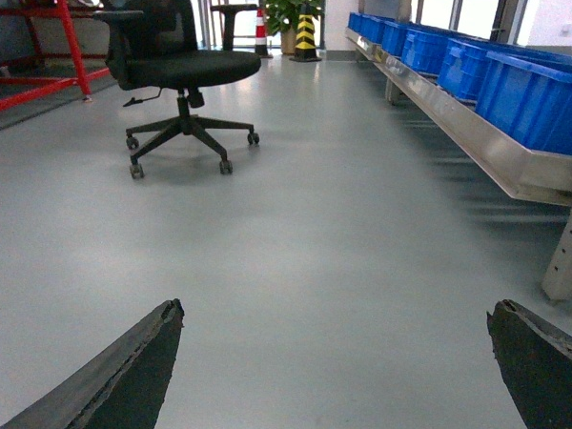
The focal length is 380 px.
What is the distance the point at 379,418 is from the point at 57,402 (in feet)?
2.300

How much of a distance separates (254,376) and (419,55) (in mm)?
1414

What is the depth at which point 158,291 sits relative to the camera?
3.157 feet

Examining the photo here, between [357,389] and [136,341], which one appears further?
[357,389]

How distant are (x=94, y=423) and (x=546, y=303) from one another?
1.073m

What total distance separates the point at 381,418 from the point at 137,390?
68.7 centimetres

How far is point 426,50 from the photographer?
1528 millimetres

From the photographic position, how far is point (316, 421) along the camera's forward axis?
2.136 feet

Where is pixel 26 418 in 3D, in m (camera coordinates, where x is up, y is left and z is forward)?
(-0.035, 0.044, 0.065)

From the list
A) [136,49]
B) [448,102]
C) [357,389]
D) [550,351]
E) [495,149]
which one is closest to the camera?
[550,351]

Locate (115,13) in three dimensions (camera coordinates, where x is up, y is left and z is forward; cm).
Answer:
(66.8, 56.5, 128.6)

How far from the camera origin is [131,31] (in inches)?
60.61

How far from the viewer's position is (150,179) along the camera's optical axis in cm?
155.3

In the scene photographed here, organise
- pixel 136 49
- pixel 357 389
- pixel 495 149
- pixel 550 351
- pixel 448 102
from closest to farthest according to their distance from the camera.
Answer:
pixel 550 351, pixel 357 389, pixel 495 149, pixel 448 102, pixel 136 49

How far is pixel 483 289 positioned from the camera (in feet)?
3.093

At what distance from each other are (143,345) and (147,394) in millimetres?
12

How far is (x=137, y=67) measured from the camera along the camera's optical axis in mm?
1412

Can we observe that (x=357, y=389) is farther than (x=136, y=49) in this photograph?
No

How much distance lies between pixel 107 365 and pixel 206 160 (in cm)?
170.0

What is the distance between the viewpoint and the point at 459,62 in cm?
123.0

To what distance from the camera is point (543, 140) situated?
78.5 cm

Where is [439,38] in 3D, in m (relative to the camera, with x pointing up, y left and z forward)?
(0.699, -0.612, 1.490)

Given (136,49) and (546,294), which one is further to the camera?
(136,49)
